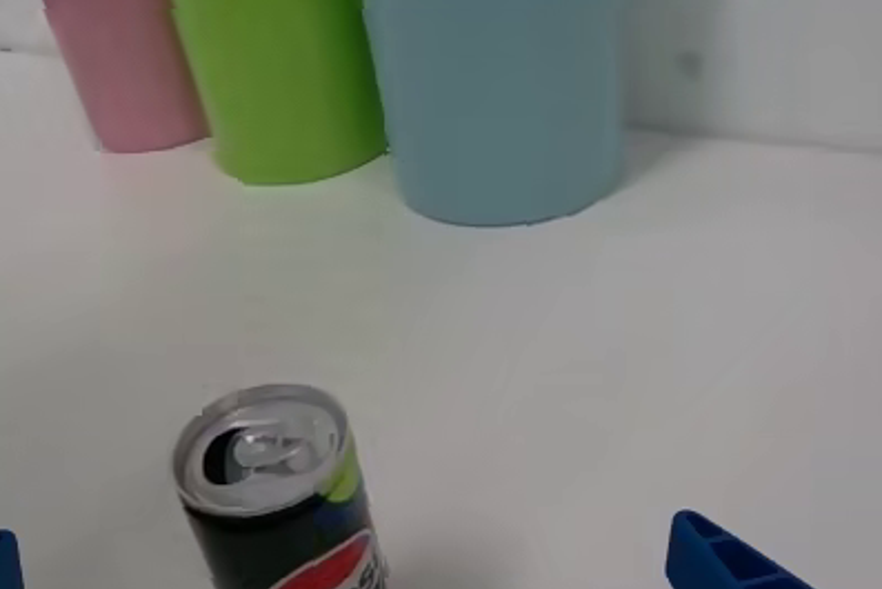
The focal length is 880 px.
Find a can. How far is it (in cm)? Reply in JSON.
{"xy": [281, 507], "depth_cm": 22.7}
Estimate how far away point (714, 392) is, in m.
0.376
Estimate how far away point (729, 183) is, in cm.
52.3
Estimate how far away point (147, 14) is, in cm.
66.4
